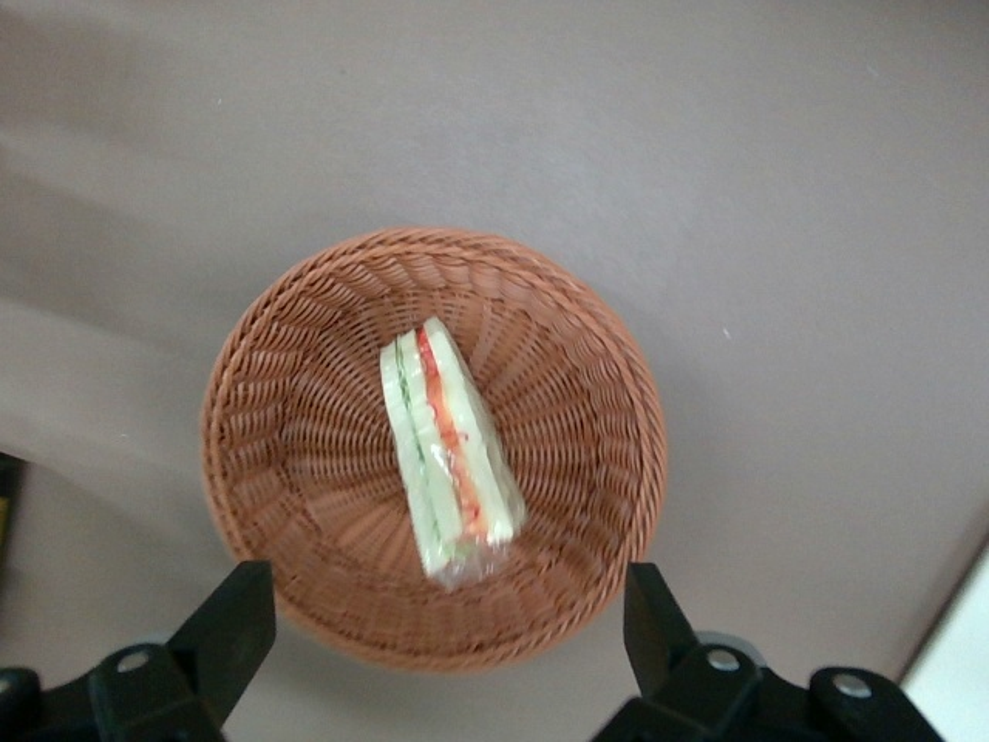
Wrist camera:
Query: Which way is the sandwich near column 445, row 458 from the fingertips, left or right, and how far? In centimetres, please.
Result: It comes to 1.6 centimetres to the left.
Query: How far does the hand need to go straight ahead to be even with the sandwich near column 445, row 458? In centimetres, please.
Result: 16.3 centimetres along the approach axis.
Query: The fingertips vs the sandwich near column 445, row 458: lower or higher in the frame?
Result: In the frame, the fingertips appear lower than the sandwich near column 445, row 458.
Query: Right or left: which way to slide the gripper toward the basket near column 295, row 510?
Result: Pretty sure it's left.
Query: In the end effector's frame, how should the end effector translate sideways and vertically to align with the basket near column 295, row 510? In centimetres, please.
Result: It's 13.1 centimetres to the left and 8.5 centimetres down.
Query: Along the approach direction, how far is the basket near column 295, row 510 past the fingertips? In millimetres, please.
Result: Something like 254 millimetres.
